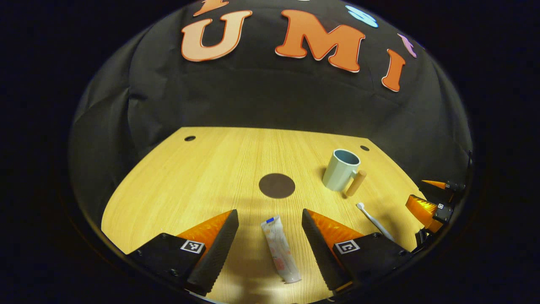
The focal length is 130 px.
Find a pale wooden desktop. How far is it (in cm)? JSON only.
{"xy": [202, 168], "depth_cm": 35.4}
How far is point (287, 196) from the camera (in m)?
0.290
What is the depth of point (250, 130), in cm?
61.6
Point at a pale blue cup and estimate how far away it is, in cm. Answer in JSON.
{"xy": [340, 169], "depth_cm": 27.2}
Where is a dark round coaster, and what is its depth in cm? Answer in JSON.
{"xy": [276, 185], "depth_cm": 32.1}
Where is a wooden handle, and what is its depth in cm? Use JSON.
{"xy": [355, 183], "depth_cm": 24.5}
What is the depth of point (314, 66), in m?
0.424
